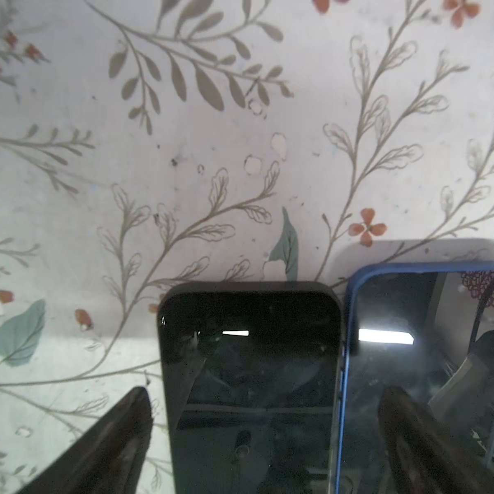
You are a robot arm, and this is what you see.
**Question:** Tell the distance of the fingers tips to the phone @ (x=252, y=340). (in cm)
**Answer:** About 2.2cm.

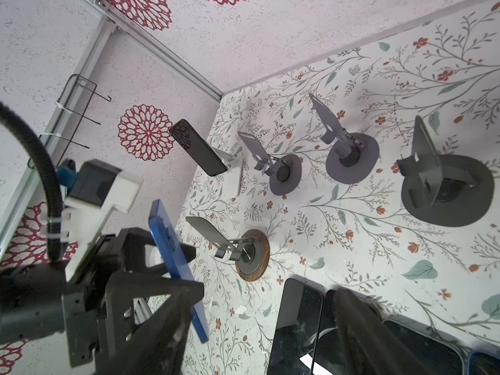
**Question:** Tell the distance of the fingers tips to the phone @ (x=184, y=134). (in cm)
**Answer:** About 44.6cm.

